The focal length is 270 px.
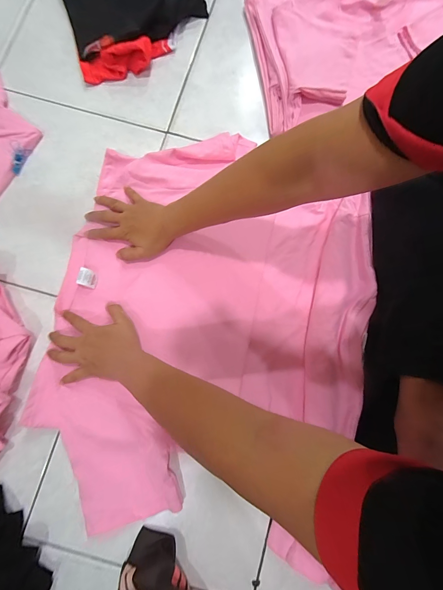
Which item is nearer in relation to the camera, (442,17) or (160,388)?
(160,388)

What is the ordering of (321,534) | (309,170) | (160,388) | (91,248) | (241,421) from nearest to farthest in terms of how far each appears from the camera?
(321,534) < (241,421) < (309,170) < (160,388) < (91,248)

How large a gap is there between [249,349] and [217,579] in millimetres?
386

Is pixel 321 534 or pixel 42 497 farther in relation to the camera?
pixel 42 497

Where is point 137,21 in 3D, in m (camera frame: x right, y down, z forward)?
(-0.174, -0.567, 0.589)

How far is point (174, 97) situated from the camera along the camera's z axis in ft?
2.022

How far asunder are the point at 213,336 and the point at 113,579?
422 mm

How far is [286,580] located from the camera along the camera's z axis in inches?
16.31

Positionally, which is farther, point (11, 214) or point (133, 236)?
point (11, 214)

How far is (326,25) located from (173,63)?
34.1 cm

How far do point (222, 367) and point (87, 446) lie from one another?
268mm

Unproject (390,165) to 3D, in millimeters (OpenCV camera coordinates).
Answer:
(168, -127, 269)

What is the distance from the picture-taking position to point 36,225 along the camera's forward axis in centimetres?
54.3

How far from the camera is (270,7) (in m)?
0.598

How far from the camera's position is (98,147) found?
584 mm

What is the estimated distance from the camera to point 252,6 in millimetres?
624

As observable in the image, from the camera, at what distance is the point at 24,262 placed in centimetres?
53.2

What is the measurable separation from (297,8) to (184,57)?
0.847 ft

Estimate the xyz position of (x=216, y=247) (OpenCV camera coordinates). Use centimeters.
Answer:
(-1.0, -9.1, 52.9)

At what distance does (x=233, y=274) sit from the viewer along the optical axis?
517mm

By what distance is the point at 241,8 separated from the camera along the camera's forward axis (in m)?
0.668

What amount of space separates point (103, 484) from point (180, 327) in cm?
29.4

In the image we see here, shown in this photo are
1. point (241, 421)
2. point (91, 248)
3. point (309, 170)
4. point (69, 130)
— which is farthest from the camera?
point (69, 130)
